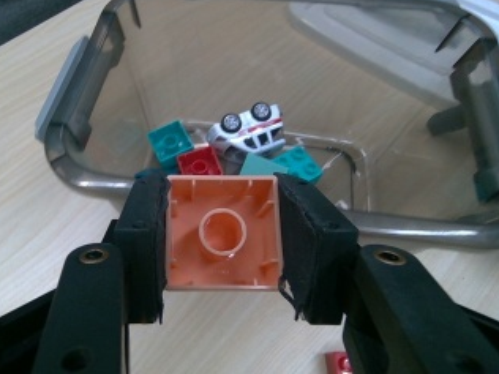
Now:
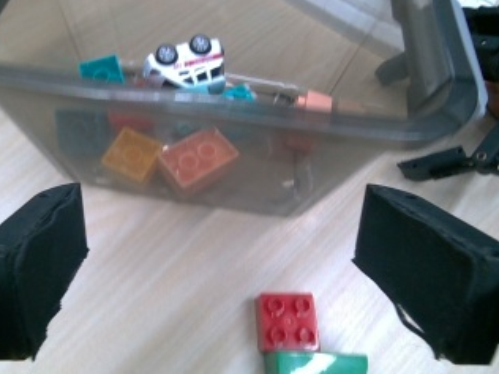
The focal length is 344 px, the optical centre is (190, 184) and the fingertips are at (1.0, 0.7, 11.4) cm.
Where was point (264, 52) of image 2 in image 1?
[315, 105]
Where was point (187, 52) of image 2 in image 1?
[249, 119]
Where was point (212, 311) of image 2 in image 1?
[286, 365]
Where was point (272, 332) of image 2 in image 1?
out of view
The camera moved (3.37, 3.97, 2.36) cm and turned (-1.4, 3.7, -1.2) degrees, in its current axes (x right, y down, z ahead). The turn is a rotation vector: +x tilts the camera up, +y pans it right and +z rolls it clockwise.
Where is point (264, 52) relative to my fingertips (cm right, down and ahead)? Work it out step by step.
Same point in image 1: (315, 105)
Lens distortion: small
With the camera's turn undone = (315, 105) rotated by (1.4, -3.7, 1.2) degrees = (293, 100)
Shift in y = 100 - 52 = 48 px
Pixels from centre = 100 - 184 = -84 px
Depth = (focal length * move down - pixels from centre * move ahead) / shift = (344 * 3.97 - (-84) * 2.36) / 48 = (1365.68 - (-198.24)) / 48 = 1563.92 / 48 = 32.6 cm
Right of the camera = (x - centre x) * depth / focal length = (264 - 190) * 32.6 / 344 = 7.0 cm
Down from the camera = (y - centre y) * depth / focal length = (52 - 184) * 32.6 / 344 = -12.5 cm
From the fingertips = (right, down, depth) - fingertips = (7.0, -12.5, 32.6) - (1.0, 0.7, 11.4) = (6.0, -13.2, 21.2) cm
Would the fingertips close on that exact spot? no
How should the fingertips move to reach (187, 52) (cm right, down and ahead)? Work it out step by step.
Same point in image 1: (249, 119)
Lens distortion: small
With the camera's turn undone = (249, 119) rotated by (1.4, -3.7, 1.2) degrees = (228, 112)
Shift in y = 112 - 52 = 60 px
Pixels from centre = 112 - 184 = -72 px
Depth = (focal length * move down - pixels from centre * move ahead) / shift = (344 * 3.97 - (-72) * 2.36) / 60 = (1365.68 - (-169.92)) / 60 = 1535.6 / 60 = 25.6 cm
Right of the camera = (x - centre x) * depth / focal length = (187 - 190) * 25.6 / 344 = -0.2 cm
Down from the camera = (y - centre y) * depth / focal length = (52 - 184) * 25.6 / 344 = -9.8 cm
From the fingertips = (right, down, depth) - fingertips = (-0.2, -9.8, 25.6) - (1.0, 0.7, 11.4) = (-1.2, -10.5, 14.2) cm
Would the fingertips close on that exact spot? no
